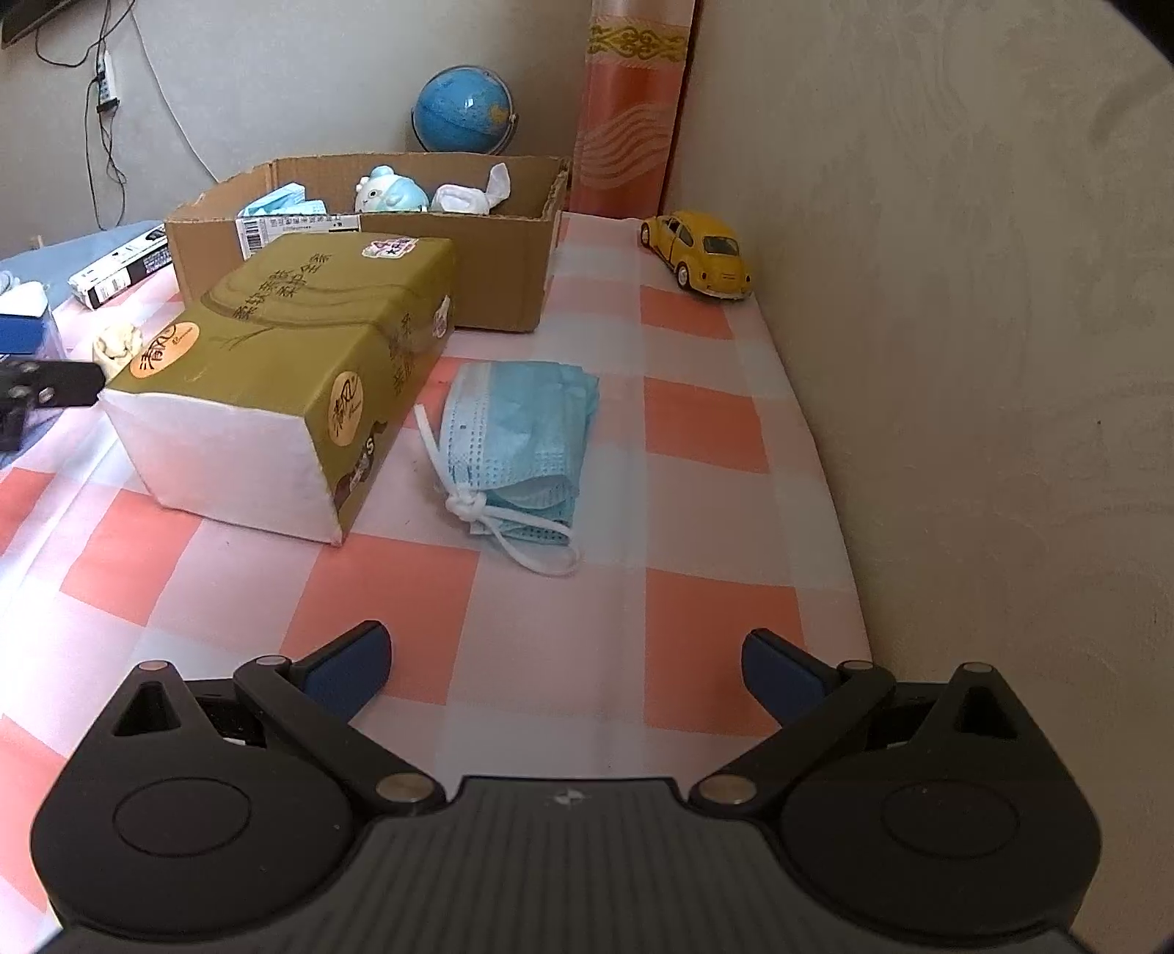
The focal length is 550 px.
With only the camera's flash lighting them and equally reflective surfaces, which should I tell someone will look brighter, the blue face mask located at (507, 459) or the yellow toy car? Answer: the blue face mask
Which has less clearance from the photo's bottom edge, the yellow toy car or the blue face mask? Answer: the blue face mask
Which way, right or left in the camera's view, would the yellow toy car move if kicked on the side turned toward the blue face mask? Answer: right
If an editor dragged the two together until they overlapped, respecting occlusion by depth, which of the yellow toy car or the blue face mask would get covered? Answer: the yellow toy car
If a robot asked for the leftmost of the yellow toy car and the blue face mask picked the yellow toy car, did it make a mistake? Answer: yes
